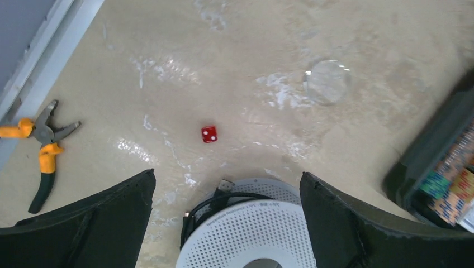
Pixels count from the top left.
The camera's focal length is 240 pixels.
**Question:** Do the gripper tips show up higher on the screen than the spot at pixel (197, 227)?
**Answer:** Yes.

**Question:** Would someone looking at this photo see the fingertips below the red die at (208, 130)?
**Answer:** Yes.

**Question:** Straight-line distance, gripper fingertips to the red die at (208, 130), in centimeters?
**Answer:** The red die at (208, 130) is 14.2 cm away.

